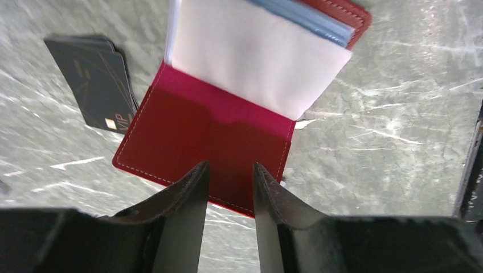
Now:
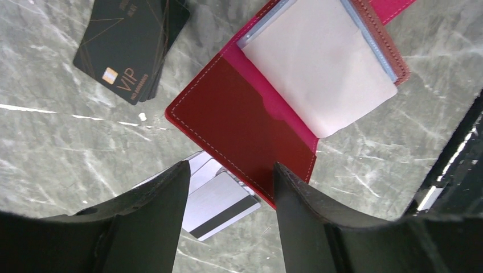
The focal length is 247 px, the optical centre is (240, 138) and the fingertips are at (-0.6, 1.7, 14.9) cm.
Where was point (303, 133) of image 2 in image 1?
[271, 122]
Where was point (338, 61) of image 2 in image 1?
[257, 49]
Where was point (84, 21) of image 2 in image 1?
[72, 93]
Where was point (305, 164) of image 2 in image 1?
[278, 155]
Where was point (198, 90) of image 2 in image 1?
[138, 129]
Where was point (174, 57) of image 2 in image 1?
[138, 91]
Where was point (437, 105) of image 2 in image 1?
[447, 10]
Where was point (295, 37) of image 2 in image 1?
[197, 41]
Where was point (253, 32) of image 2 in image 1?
[171, 45]
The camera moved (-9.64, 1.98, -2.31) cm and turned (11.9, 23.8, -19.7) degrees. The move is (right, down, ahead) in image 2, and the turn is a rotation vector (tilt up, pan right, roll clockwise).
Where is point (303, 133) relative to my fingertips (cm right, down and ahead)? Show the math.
Same point in image 1: (271, 122)
Lens distortion: small
Corrected for the turn = (271, 122) rotated by (-11.9, -23.8, 19.7) degrees = (162, 167)
Parallax in x = 162 - 303 = -141 px
Pixels from centre = 162 - 240 = -78 px
Depth = (focal length * move right - pixels from centre * move ahead) / parallax = (247 * (-9.64) - (-78) * (-2.31)) / (-141) = (-2381.08 - 180.18) / (-141) = -2561.26 / (-141) = 18.2 cm
Right of the camera = (x - centre x) * depth / focal length = (303 - 240) * 18.2 / 247 = 4.6 cm
Down from the camera = (y - centre y) * depth / focal length = (133 - 138) * 18.2 / 247 = -0.4 cm
Offset = (right, down, depth) - fingertips = (4.6, -0.4, 18.2) - (-0.6, 1.7, 14.9) = (5.2, -2.1, 3.3) cm
Between the fingers? no
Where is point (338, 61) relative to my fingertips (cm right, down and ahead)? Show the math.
Same point in image 1: (257, 49)
Lens distortion: small
Corrected for the turn = (257, 49) rotated by (-11.9, -23.8, 19.7) degrees = (175, 94)
Parallax in x = 175 - 338 = -163 px
Pixels from centre = 175 - 240 = -65 px
Depth = (focal length * move right - pixels from centre * move ahead) / parallax = (247 * (-9.64) - (-65) * (-2.31)) / (-163) = (-2381.08 - 150.15) / (-163) = -2531.23 / (-163) = 15.5 cm
Right of the camera = (x - centre x) * depth / focal length = (338 - 240) * 15.5 / 247 = 6.1 cm
Down from the camera = (y - centre y) * depth / focal length = (61 - 138) * 15.5 / 247 = -4.8 cm
Offset = (right, down, depth) - fingertips = (6.1, -4.8, 15.5) - (-0.6, 1.7, 14.9) = (6.7, -6.5, 0.6) cm
Between the fingers? no
